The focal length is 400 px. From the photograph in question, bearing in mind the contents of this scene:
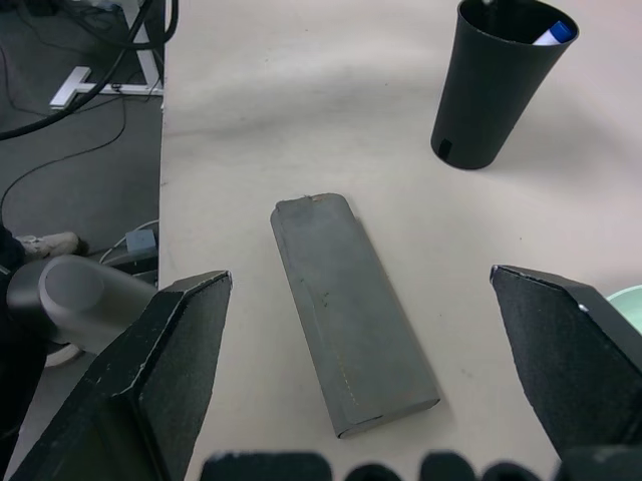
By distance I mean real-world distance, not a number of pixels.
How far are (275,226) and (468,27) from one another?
0.179 metres

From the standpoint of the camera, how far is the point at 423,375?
0.686 ft

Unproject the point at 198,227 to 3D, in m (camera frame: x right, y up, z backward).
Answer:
(-0.082, 0.009, -0.278)

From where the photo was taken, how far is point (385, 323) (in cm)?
22.7

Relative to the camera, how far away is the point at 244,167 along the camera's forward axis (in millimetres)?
315

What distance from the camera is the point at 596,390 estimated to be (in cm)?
6.7

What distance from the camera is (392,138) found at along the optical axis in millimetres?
350

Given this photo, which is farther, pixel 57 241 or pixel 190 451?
pixel 57 241

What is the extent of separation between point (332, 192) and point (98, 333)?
8.70 inches

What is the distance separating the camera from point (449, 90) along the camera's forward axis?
29.9 cm

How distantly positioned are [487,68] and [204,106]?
9.33 inches

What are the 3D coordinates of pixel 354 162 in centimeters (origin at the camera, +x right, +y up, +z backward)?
(3.3, 6.4, -32.6)

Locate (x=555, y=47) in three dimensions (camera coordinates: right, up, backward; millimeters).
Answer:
(150, 120, -243)

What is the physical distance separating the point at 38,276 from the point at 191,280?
0.304 meters

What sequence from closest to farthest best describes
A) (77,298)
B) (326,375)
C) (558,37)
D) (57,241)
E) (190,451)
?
(190,451), (326,375), (558,37), (77,298), (57,241)

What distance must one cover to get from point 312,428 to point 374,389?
3.7 centimetres

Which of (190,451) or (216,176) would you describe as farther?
(216,176)

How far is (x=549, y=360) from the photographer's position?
7.9 centimetres

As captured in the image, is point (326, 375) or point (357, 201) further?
point (357, 201)

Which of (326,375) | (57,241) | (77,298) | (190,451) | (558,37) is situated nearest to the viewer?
(190,451)

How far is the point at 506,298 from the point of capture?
3.82 inches

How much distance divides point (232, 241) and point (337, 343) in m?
0.103

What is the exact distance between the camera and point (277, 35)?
1.455 feet
